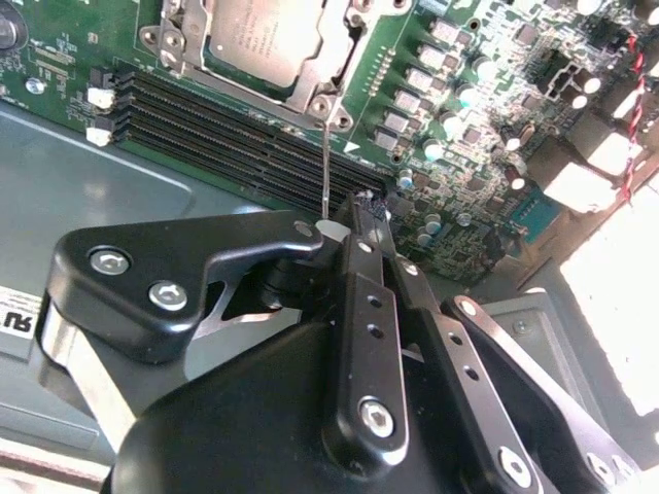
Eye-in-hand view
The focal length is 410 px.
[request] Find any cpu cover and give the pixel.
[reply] (x=320, y=92)
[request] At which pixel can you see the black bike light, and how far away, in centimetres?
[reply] Black bike light not found
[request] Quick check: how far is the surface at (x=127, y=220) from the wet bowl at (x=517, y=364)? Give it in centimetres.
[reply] Not in view
